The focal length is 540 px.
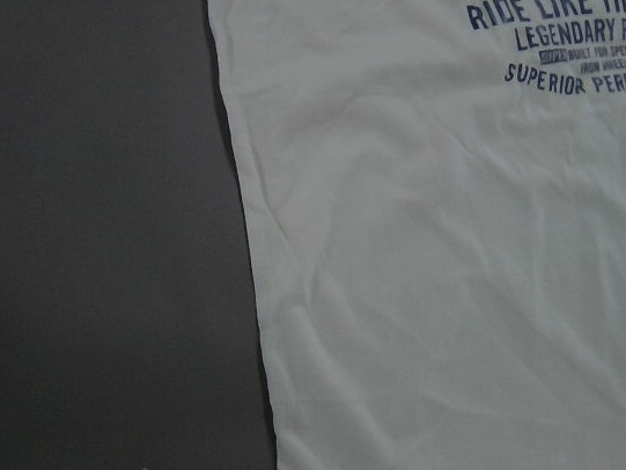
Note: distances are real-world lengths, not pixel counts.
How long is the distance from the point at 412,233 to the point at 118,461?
0.163 metres

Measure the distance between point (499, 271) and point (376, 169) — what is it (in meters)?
0.078

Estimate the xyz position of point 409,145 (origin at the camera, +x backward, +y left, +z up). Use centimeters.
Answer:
(-26.4, -4.7, 4.4)

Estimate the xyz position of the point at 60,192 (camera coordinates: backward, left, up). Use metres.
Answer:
(-0.240, 0.111, 0.019)

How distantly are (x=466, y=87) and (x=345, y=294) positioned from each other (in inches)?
4.87

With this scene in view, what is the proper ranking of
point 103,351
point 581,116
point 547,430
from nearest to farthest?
point 103,351 → point 547,430 → point 581,116

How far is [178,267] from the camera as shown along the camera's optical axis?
24.2 centimetres

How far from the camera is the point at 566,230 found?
10.58 inches

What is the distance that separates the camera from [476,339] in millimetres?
256

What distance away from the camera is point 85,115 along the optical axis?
248 mm

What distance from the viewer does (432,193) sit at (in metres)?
0.263

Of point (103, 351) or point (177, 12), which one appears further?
point (177, 12)

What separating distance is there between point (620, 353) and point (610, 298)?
28 millimetres

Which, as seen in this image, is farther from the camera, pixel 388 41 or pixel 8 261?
pixel 388 41

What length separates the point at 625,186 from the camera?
0.276 m

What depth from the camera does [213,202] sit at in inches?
9.82

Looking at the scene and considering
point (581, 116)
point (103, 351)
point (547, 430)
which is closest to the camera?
point (103, 351)

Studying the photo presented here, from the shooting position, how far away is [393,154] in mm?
262

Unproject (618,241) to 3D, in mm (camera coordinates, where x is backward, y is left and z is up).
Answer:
(-270, -156, -3)

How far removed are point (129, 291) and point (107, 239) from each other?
2.5cm

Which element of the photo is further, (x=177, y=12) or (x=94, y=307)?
(x=177, y=12)

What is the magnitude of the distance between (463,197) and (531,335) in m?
0.074

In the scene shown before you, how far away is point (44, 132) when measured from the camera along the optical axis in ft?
0.799
